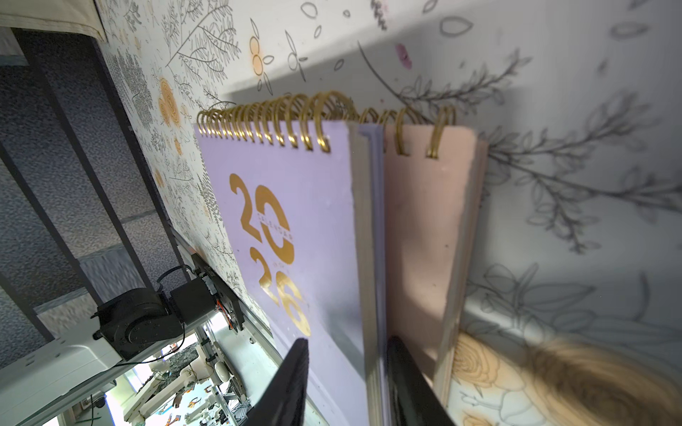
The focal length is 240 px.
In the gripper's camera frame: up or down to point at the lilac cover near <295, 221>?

up

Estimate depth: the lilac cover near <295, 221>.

3.6 inches

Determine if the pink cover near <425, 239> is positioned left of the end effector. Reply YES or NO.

NO

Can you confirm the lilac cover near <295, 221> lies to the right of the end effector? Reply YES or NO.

NO

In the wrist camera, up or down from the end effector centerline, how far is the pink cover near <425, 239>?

up 1.9 inches

